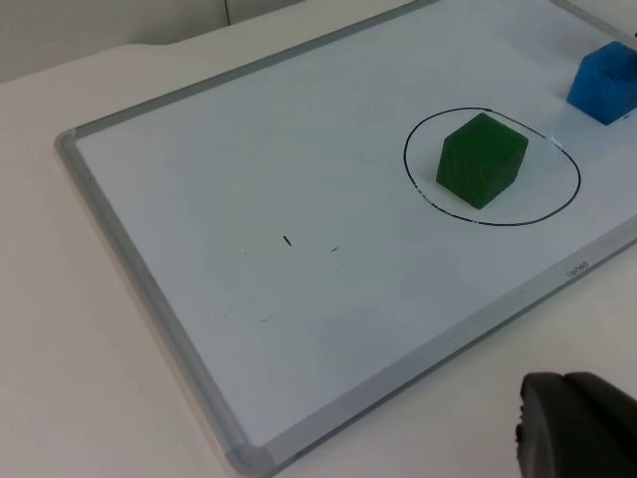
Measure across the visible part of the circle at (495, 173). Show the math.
Physical size ≈ 15.6 cm
Opposite edges: (409, 133), (566, 207)
Size in the image = √((566 - 409)² + (207 - 133)²) = 174 px
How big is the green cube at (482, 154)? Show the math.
Physical size ≈ 6.7 cm
Opposite edges: (458, 196), (500, 124)
Size in the image = √((500 - 458)² + (196 - 124)²) = 83 px
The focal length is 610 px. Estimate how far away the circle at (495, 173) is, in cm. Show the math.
Distance = focal length · physical size / size in the image = 610 · 15.6 / 174 = 54.7 cm
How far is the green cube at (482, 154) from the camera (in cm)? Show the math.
Distance = focal length · physical size / size in the image = 610 · 6.7 / 83 = 49.2 cm
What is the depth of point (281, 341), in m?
0.44
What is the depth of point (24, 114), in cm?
61.3
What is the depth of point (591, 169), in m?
0.54
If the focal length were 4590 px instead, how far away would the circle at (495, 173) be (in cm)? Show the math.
Distance = focal length · physical size / size in the image = 4590 · 15.6 / 174 = 411.5 cm
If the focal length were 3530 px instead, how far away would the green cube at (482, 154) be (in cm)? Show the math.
Distance = focal length · physical size / size in the image = 3530 · 6.7 / 83 = 285.0 cm
